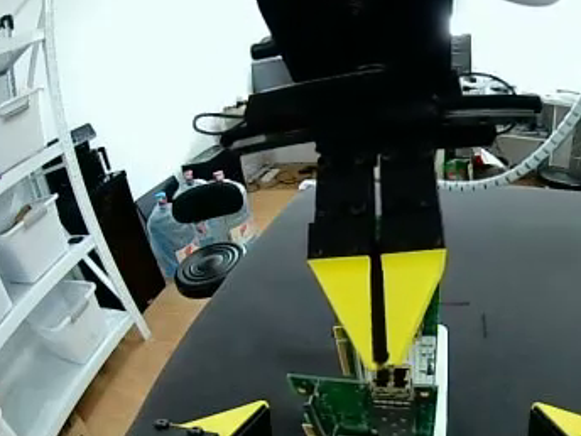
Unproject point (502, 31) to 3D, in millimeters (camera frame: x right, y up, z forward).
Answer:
(1529, 1609, 2223)

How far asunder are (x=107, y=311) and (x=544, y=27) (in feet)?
11.60

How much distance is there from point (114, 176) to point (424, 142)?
5.987 feet

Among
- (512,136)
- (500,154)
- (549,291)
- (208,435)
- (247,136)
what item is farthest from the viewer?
(500,154)

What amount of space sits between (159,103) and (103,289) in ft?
4.34

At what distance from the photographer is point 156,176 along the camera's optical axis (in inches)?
92.90

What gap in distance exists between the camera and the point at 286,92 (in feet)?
0.48

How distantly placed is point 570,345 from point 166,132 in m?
2.58

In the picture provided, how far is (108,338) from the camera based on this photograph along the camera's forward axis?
1408mm

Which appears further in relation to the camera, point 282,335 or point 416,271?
point 282,335

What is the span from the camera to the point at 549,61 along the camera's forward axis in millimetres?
2139

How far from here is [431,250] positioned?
0.11 meters

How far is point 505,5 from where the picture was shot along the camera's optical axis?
2124 mm

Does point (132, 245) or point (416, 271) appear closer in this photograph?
point (416, 271)

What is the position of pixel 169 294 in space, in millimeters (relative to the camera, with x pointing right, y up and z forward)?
(-706, -398, 1921)

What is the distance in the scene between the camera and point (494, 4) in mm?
2161

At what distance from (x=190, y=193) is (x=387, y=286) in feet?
4.69

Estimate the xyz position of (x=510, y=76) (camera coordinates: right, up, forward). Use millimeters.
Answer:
(1663, 1243, 2337)

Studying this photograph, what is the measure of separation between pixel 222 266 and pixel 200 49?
2062 millimetres

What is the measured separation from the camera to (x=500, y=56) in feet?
7.58

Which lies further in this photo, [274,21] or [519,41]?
[519,41]

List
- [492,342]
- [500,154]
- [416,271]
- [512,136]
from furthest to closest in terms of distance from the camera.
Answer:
[500,154] > [512,136] > [492,342] > [416,271]

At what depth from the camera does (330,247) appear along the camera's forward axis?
0.399ft
